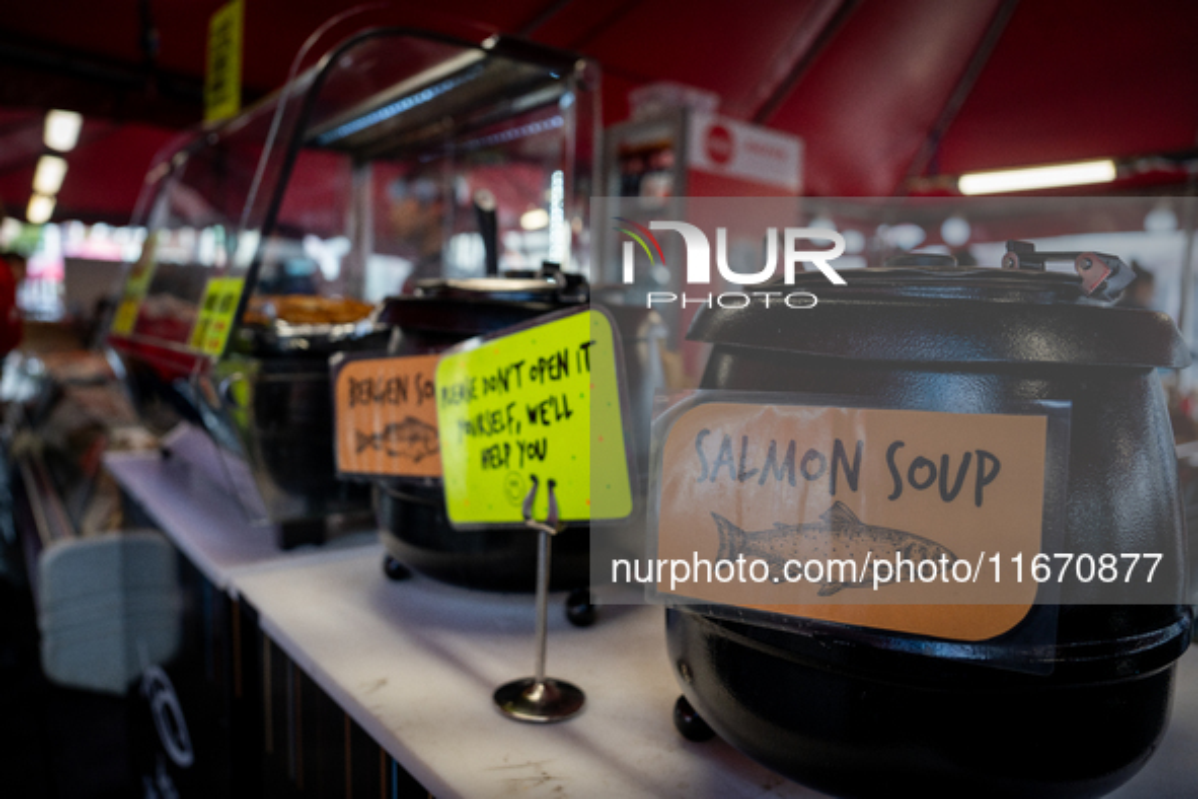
<question>width of the yellow-green sign @ (534, 424)?</question>
<answer>15.0 cm, roughly.</answer>
<question>Tell me the actual length of the handwritten salmon soup sign @ (852, 516).</question>
<answer>It's about 19.9 cm long.</answer>
<question>between the handwritten salmon soup sign @ (852, 516) and the black metal pot body @ (428, 501) which is further from camera</question>
<answer>It would be the black metal pot body.</answer>
<question>Whats the length of the metal sign stand</question>
<answer>It comes to about 17.6 cm.</answer>
